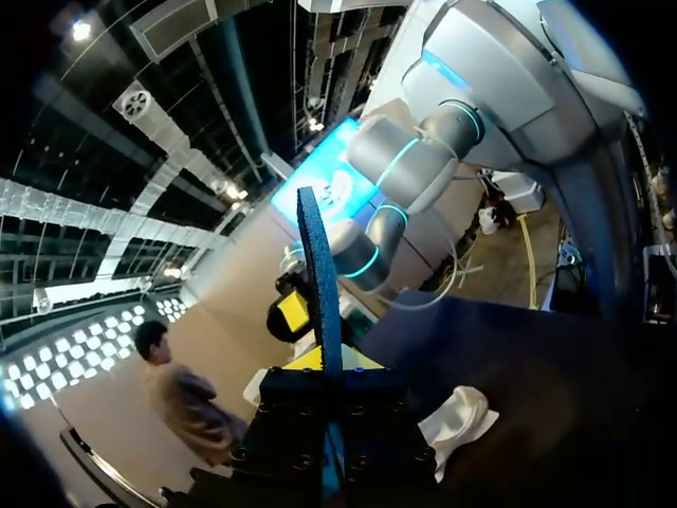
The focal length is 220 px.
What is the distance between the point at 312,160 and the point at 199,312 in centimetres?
213.9

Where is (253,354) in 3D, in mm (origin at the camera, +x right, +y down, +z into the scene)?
(-996, 1133, 2382)

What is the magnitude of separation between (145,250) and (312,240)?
6635 mm

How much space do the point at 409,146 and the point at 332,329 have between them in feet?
1.063

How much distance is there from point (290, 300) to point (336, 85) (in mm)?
6907

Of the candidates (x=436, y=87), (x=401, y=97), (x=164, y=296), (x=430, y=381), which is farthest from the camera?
(x=164, y=296)

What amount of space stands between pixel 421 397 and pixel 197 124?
17.086ft

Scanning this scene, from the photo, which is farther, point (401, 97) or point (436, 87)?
point (401, 97)

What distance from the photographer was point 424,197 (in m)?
0.322

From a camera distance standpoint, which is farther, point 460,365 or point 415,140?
point 460,365

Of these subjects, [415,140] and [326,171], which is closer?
[415,140]

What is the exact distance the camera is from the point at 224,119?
12.423 feet

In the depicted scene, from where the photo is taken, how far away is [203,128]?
11.569ft

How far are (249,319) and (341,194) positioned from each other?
169.4 cm

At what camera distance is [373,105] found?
279.4cm

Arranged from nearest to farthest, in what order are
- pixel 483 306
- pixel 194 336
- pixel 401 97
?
pixel 483 306
pixel 194 336
pixel 401 97

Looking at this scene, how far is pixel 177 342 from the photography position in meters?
1.891

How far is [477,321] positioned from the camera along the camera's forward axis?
52.9cm

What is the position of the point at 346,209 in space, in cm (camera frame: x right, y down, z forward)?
(8.5, -43.1, 188.4)

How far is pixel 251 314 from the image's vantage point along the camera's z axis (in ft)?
7.739

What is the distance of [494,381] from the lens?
0.341 meters

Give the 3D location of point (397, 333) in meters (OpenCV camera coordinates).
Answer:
(0.243, 0.299, 0.841)

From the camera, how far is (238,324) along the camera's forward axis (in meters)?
2.360
